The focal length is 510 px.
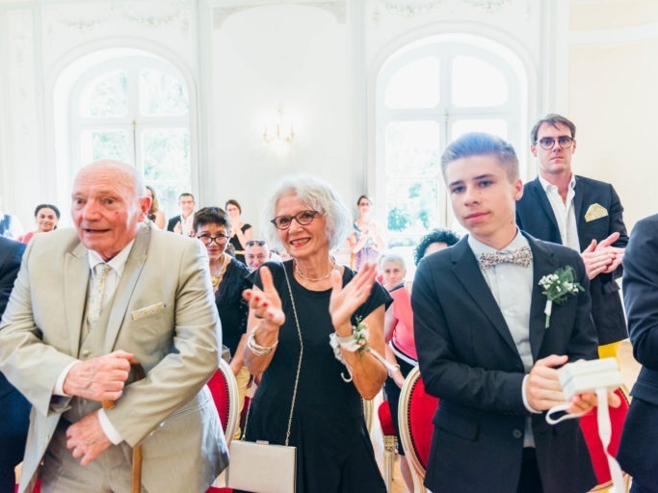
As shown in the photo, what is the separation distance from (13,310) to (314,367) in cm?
96

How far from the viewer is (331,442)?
1.72m

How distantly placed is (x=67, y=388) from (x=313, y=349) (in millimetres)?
753

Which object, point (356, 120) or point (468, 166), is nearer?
point (468, 166)

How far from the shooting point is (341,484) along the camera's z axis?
1.72 m

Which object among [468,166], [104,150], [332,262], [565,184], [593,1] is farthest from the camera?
[104,150]

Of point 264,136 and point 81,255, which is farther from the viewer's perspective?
point 264,136

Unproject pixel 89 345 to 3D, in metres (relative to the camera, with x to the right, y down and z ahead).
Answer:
(-0.71, 0.29, 1.51)

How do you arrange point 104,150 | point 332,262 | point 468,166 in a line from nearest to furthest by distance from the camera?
point 468,166 → point 332,262 → point 104,150

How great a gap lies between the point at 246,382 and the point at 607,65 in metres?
6.46

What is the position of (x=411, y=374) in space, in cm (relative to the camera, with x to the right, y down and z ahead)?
(32, 49, 193)

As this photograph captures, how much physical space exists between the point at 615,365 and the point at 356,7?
6.90m

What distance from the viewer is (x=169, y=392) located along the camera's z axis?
1.45 metres

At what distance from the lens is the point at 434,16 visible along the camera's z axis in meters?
6.98

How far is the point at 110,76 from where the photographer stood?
8.31 m

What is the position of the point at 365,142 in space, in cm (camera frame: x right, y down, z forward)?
(52, -148, 718)

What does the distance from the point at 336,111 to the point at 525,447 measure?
20.7ft

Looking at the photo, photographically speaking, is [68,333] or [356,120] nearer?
[68,333]

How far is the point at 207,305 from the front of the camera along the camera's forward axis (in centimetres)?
160

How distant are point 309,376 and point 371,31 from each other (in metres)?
6.37

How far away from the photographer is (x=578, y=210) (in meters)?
2.45

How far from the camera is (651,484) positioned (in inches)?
57.5

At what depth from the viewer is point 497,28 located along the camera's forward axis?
22.5 ft
